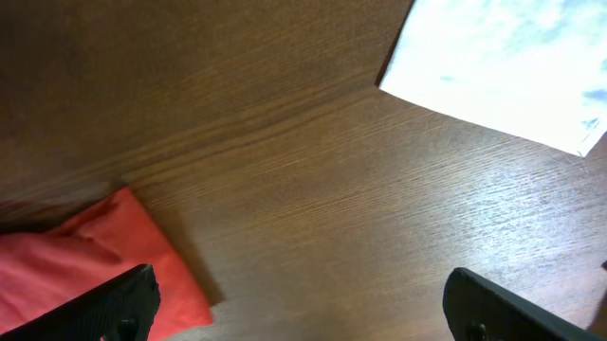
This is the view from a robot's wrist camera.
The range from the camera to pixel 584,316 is 0.292 m.
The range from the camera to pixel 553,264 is 0.278 m.
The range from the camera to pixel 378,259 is 0.288 m.
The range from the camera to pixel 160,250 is 0.290 m.
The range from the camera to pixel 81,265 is 0.286 m.
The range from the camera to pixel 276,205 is 0.278 m.
